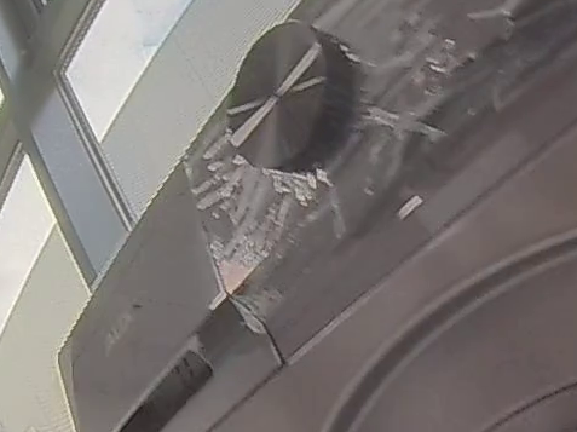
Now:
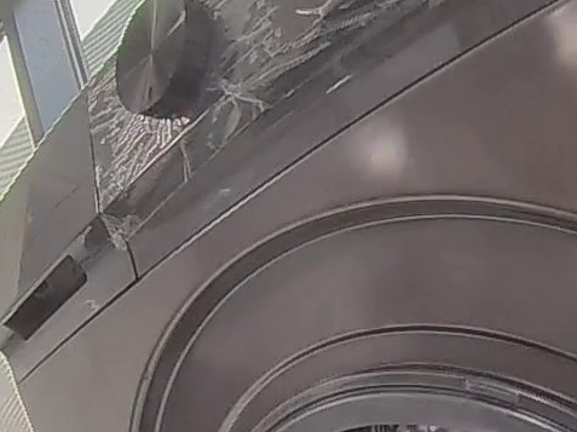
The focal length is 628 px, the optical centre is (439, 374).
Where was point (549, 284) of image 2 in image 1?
out of view
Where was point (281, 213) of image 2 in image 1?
[473, 255]
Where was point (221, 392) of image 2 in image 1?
out of view
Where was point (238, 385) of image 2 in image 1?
out of view
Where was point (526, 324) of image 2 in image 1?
out of view
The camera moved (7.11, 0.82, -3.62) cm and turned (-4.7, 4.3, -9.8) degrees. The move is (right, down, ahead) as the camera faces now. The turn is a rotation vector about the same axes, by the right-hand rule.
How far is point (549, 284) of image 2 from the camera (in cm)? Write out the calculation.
Same point in image 1: out of view, so can't triangulate
Depth ≈ 21.6 cm
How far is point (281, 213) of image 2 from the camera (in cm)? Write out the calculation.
Same point in image 1: (473, 255)
Lens distortion: small
With the camera's turn undone = (473, 255) rotated by (4.7, -4.3, 9.8) degrees = (451, 205)
Shift in x = 451 - 281 = 170 px
Pixels from centre = 451 - 439 = 12 px
Depth = (focal length * move right - pixels from centre * move ahead) / shift = (628 * 7.11 - 12 * (-3.62)) / 170 = (4465.08 - (-43.44)) / 170 = 4508.52 / 170 = 26.5 cm
